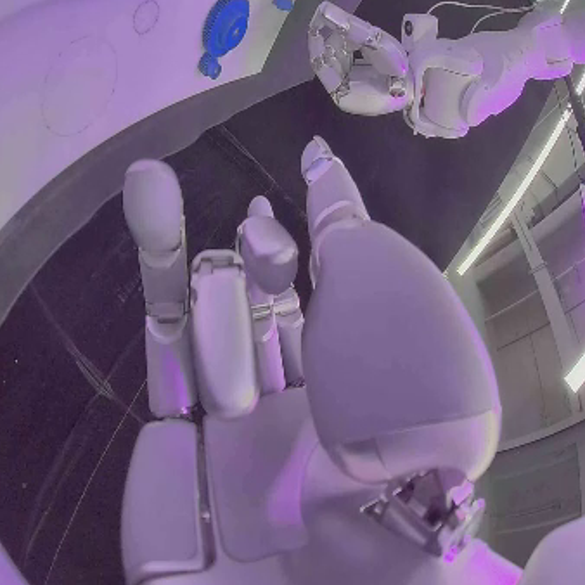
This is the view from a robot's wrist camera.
For this image, is the point at (191, 217) less than 2000 mm away from the camera? (yes/no) -> yes
For this image, is the point at (236, 38) less than 400 mm away from the camera? (yes/no) -> yes
For this image, is the point at (409, 151) less than 2000 mm away from the camera? (yes/no) -> yes
For this image, is the point at (514, 317) less than 870 mm away from the camera? (yes/no) -> no
